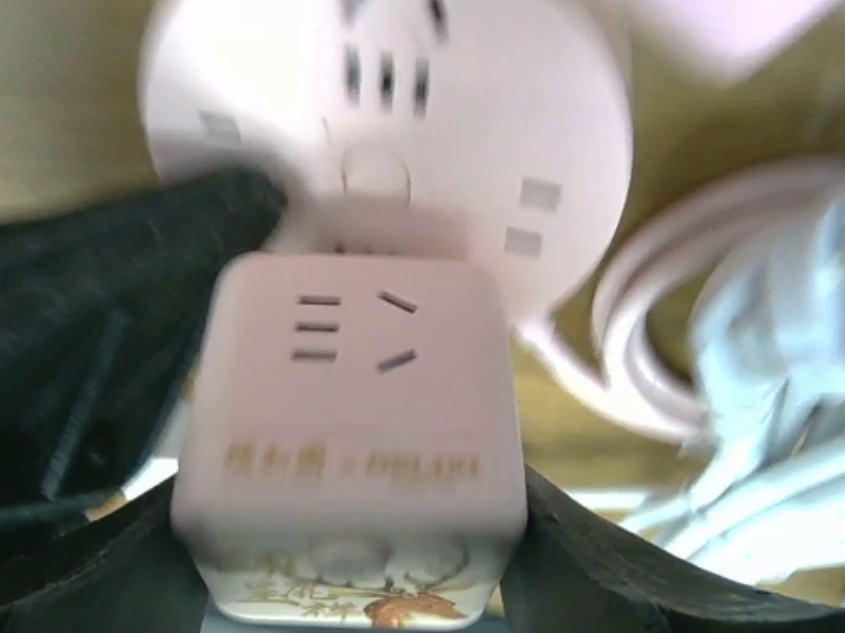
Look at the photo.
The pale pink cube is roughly 0.056 m across.
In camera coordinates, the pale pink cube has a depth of 0.112 m.
